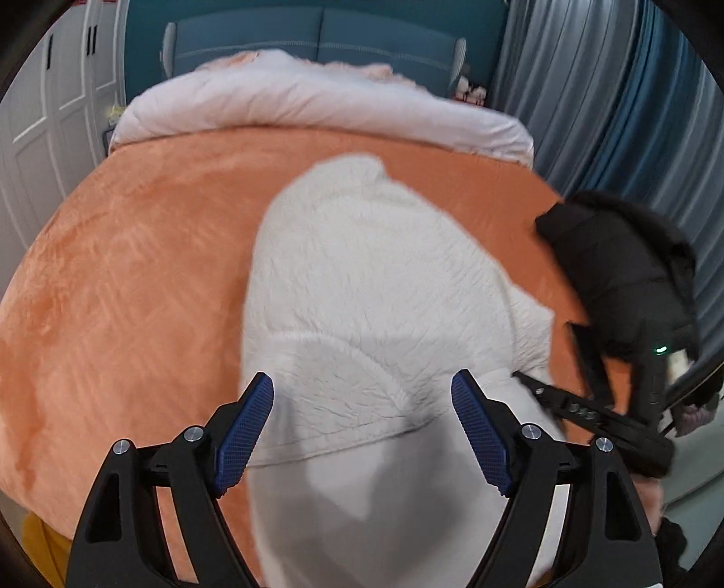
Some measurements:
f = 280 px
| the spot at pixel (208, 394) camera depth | 238 mm |
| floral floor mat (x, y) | not visible |
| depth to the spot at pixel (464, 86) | 1485 mm |
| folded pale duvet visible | yes |
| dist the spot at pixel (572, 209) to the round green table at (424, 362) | no round green table in view |
